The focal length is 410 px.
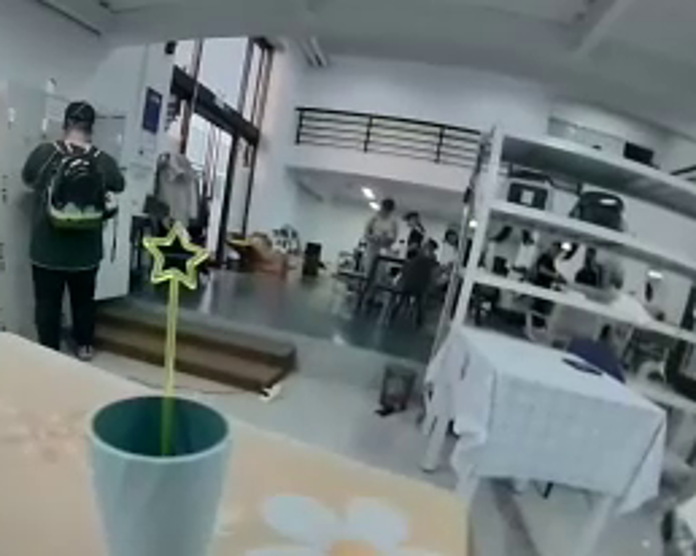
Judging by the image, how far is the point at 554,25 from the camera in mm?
2720

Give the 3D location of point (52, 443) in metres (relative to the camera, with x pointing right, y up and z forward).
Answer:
(-0.293, -0.157, 0.315)

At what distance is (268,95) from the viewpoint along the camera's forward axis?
5.777 metres

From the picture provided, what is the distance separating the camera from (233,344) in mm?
2874

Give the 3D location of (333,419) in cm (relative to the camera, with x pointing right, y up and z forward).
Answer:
(-7.4, -84.4, 234.2)

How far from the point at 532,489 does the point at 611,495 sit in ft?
3.297

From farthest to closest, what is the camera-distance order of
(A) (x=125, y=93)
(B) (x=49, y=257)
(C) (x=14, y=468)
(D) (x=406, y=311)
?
(D) (x=406, y=311), (A) (x=125, y=93), (B) (x=49, y=257), (C) (x=14, y=468)

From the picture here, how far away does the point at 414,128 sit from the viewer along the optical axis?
5.648m

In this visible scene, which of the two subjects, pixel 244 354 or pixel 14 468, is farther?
pixel 244 354

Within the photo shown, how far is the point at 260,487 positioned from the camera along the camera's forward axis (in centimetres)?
34.0

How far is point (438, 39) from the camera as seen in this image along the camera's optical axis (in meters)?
2.826

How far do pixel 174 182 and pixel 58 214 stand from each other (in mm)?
2492

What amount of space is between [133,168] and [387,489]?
4.328 meters

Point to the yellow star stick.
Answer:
[176,260]

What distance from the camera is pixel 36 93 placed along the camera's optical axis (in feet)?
7.135

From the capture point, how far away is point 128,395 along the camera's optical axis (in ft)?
1.518

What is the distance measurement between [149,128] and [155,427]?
14.935 feet

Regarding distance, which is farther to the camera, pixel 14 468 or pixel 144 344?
pixel 144 344
